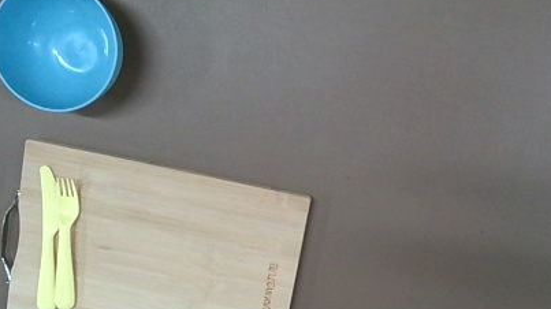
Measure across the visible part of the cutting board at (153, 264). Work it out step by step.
Physical size ≈ 32.7 cm
Edges: (18, 237), (293, 293)
Size in the image = √((293 − 18)² + (293 − 237)²) = 281 px
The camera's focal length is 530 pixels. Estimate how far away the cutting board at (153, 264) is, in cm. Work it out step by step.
Distance from the camera = focal length × physical size ÷ size in the image = 530 × 32.7 ÷ 281 = 61.7 cm
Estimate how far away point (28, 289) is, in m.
0.623
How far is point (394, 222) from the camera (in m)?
0.617
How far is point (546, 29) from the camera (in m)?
0.585
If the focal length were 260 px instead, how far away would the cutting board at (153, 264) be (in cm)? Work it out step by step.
Distance from the camera = focal length × physical size ÷ size in the image = 260 × 32.7 ÷ 281 = 30.3 cm
